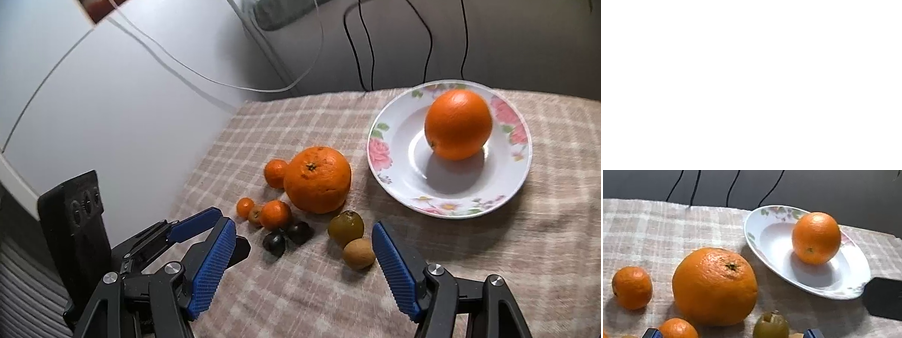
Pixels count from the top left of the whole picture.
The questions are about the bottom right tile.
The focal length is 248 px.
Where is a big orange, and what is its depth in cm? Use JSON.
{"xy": [714, 287], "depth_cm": 18.9}
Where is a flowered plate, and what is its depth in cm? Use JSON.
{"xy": [763, 237], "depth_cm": 31.4}
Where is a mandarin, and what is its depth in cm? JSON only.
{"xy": [632, 288], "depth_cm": 19.5}
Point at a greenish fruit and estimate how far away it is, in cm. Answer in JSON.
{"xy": [771, 330], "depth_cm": 20.4}
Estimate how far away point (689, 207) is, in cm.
36.2
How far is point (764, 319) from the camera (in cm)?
21.2
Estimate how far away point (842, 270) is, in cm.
31.6
